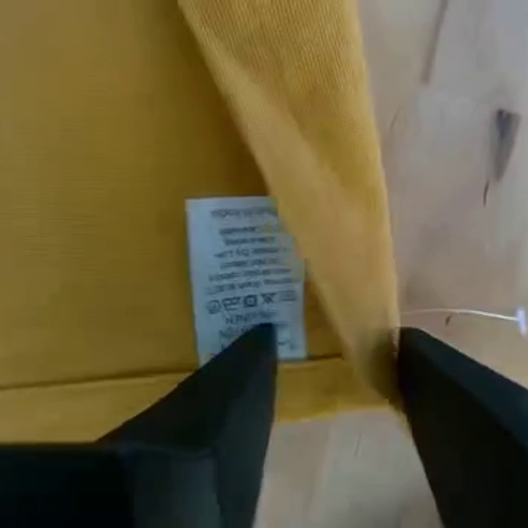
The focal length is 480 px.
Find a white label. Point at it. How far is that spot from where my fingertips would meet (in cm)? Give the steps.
Where the fingertips would meet: at (339, 346), depth: about 10.9 cm
White label: at (247, 264), depth: about 10.1 cm
Forward = object depth - fingertip depth = 10.1 - 10.9 = -0.8 cm
Right of the fingertips: about -2.0 cm
Down from the fingertips: about -1.9 cm
Distance = sqrt(forward^2 + right^2 + down^2) = sqrt((-0.8)^2 + (-2.0)^2 + (-1.9)^2) = 2.9 cm
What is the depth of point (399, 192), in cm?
11.3
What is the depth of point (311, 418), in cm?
11.1
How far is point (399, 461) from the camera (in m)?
0.130
